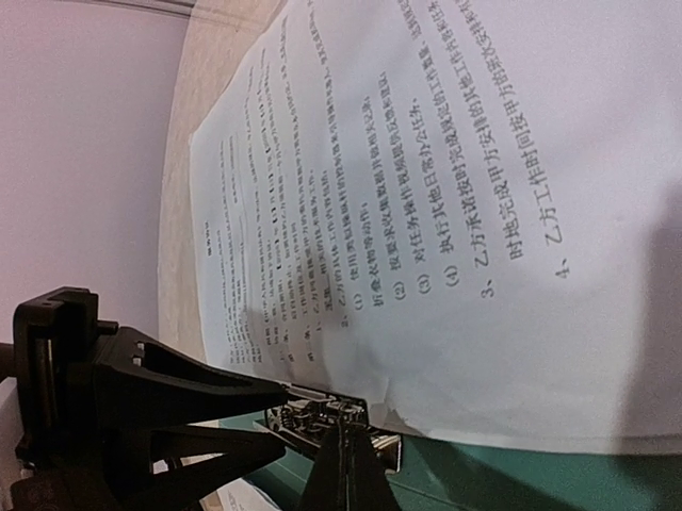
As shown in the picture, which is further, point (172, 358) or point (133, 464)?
point (172, 358)

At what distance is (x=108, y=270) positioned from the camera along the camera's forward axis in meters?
0.526

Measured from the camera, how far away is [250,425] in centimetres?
19.5

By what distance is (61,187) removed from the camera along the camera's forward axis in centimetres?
46.1

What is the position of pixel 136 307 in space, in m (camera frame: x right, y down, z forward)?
(-0.359, 0.084, 0.563)

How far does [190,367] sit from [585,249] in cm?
14.9

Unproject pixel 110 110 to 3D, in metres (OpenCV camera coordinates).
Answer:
(-0.393, -0.254, 0.493)

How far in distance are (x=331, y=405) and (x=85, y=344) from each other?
98mm

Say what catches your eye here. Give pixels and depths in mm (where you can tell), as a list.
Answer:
- clip [336, 409]: 124 mm
- sheet [448, 192]

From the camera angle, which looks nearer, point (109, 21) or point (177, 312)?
point (177, 312)

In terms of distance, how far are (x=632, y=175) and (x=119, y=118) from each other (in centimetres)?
66.6

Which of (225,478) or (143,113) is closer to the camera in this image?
(225,478)

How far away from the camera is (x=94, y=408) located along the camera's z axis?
90mm

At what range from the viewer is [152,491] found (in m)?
0.101

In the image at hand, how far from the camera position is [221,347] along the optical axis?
237 mm

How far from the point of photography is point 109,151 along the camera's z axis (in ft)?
1.655

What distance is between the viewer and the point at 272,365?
174 millimetres

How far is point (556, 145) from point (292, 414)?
0.453 ft
